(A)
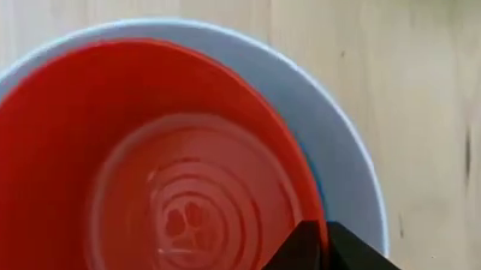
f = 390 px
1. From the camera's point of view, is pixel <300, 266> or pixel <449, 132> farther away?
pixel <449, 132>
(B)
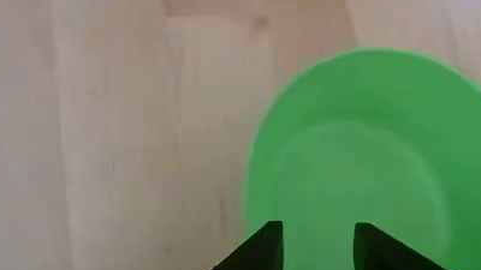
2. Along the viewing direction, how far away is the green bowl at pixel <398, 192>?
0.179 metres
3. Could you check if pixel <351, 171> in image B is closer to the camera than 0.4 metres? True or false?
true
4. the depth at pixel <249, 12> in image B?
0.199 metres
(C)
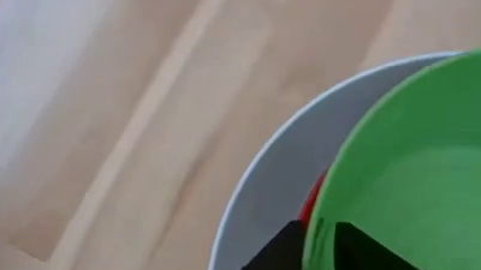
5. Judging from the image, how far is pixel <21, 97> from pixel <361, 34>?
0.183 metres
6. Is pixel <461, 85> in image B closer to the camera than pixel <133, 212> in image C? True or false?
true
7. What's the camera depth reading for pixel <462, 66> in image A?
0.203 metres
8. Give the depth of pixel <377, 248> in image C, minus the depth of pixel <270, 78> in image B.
-0.108 metres
